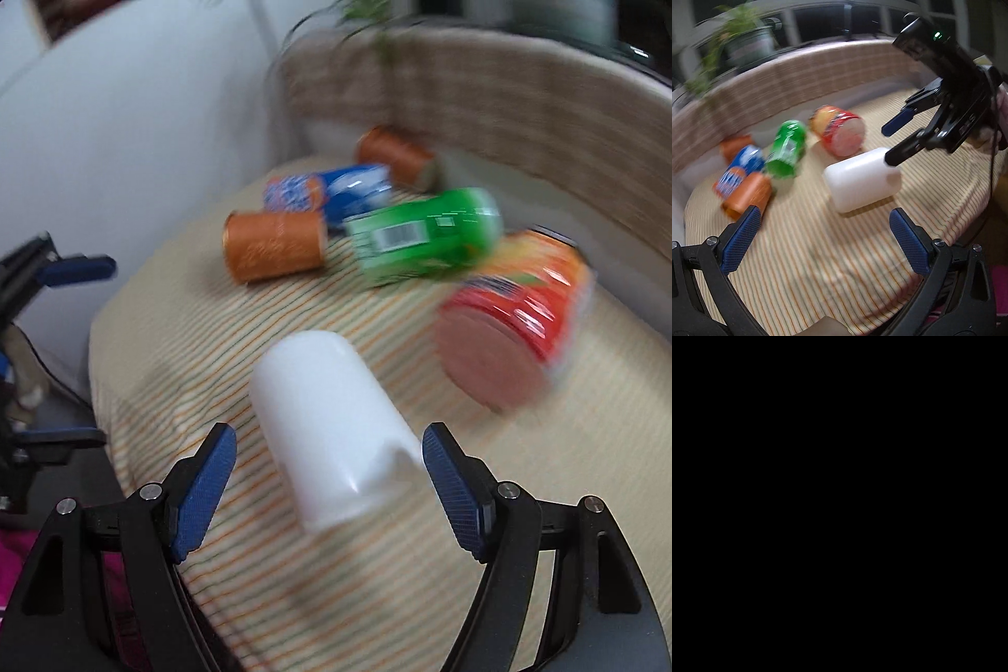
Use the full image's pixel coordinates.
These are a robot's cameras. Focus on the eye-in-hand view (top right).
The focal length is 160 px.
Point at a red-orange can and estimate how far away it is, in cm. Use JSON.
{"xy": [838, 134], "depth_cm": 27.6}
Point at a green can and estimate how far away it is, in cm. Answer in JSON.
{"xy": [787, 150], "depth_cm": 28.8}
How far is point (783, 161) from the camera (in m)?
0.27
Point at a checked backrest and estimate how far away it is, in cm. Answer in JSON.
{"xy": [797, 77], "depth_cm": 35.7}
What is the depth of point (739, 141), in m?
0.36
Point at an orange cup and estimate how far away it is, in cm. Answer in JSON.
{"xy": [748, 194], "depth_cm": 22.7}
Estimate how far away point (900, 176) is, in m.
0.20
